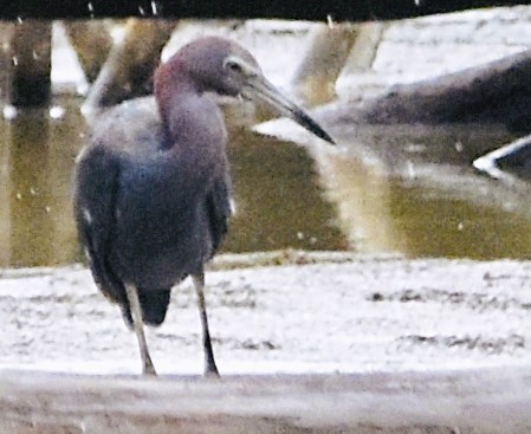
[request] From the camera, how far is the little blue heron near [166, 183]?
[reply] 1.35 meters
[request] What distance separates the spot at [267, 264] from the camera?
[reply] 1.45 meters
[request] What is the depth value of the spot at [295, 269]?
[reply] 1.45 meters
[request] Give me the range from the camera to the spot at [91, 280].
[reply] 1.42 meters
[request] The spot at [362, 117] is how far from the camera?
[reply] 1.48 meters
